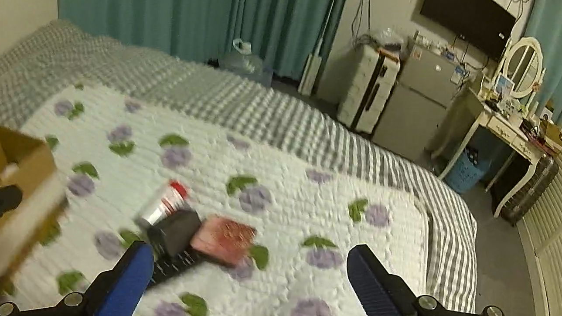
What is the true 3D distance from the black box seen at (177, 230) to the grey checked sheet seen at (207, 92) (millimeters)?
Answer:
309 millimeters
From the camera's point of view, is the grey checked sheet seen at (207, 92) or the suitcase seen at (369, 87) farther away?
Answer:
the suitcase
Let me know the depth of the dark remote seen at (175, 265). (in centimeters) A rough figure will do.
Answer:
31 centimeters
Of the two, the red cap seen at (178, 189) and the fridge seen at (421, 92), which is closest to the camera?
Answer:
the red cap
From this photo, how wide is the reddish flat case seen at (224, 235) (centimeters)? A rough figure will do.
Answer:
7 centimeters
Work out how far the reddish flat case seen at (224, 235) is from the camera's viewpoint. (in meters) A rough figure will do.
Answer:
0.34 meters
